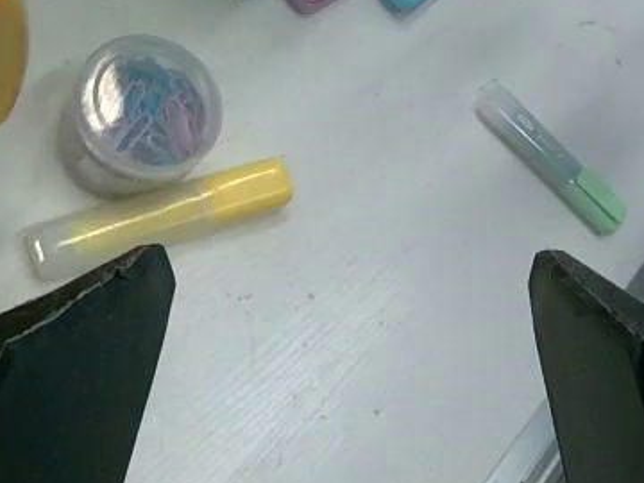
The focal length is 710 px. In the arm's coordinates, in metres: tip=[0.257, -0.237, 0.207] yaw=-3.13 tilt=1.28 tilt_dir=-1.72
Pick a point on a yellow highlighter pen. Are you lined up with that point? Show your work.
Yellow highlighter pen: pixel (154, 219)
Going straight down, the gripper lands at: (165, 358)
Error right in the image ≈ -0.014 m
Error up in the image ≈ 0.057 m
Image right, in the arm's axes = (cos(yaw), sin(yaw)) = (cos(-3.13), sin(-3.13)) = (-1.000, -0.012)
Image up, in the arm's axes = (-sin(yaw), cos(yaw)) = (0.012, -1.000)
Move = error right × image right + error up × image up = -0.014 × (-1.000, -0.012) + 0.057 × (0.012, -1.000) = (0.015, -0.057) m
New position = tip + move = (0.257, -0.237) + (0.015, -0.057) = (0.272, -0.294) m
Distance to move = √(0.015² + (-0.057)²) = 0.059 m
Lined up (within 0.02 m)? 0.059 ≥ 0.02, so no
